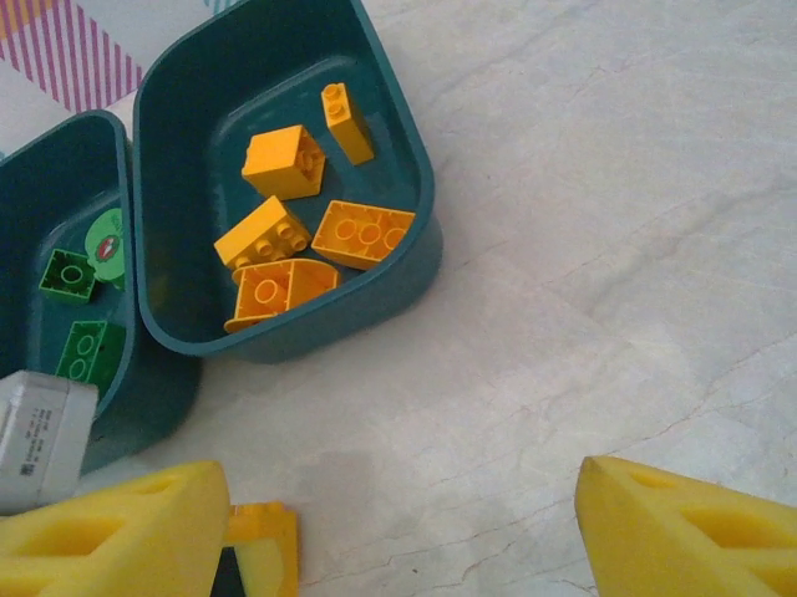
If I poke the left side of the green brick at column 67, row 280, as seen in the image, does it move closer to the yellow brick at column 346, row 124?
yes
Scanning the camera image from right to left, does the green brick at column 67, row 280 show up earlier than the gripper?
no
